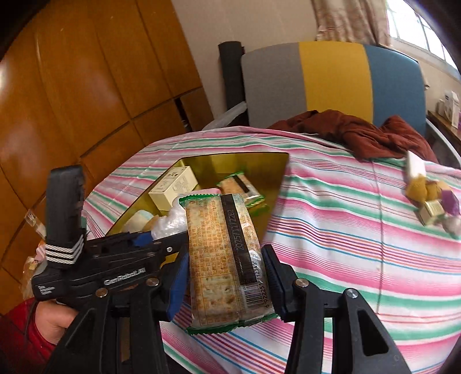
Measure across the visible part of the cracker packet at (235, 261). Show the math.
Actual span ≈ 4.6 cm
Endpoints: (189, 264), (263, 260)
Span in pixels = √((263 − 189)² + (264 − 260)²) = 74 px
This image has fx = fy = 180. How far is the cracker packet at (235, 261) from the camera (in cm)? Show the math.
Depth = focal length × actual span ÷ span in pixels = 180 × 4.6 ÷ 74 = 11.2 cm
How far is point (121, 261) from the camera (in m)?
0.116
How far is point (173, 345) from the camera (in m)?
0.159
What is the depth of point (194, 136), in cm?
69.1
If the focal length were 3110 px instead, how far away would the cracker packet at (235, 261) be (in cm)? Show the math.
Depth = focal length × actual span ÷ span in pixels = 3110 × 4.6 ÷ 74 = 193.3 cm
